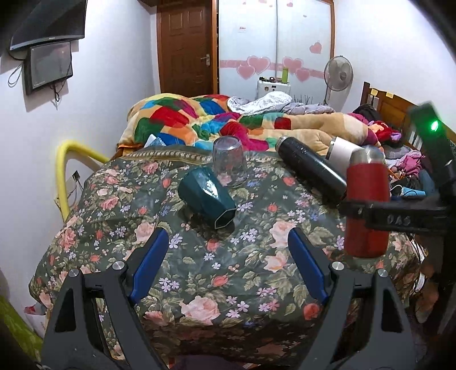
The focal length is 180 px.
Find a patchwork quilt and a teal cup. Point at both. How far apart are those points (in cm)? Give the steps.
Patchwork quilt: at (176, 118), depth ≈ 69.3 cm
Teal cup: at (200, 189), depth ≈ 25.7 cm
Gap across the image ≈ 33.8 cm
Depth gap = 69.3 − 25.7 = 43.6 cm
Straight-line distance = √(gap across the image² + depth gap²) = √(33.8² + 43.6²) = 55.2 cm
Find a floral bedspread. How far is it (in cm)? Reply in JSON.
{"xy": [228, 293], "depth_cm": 19.1}
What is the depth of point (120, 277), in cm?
6.0
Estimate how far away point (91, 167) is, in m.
1.095
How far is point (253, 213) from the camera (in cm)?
29.5
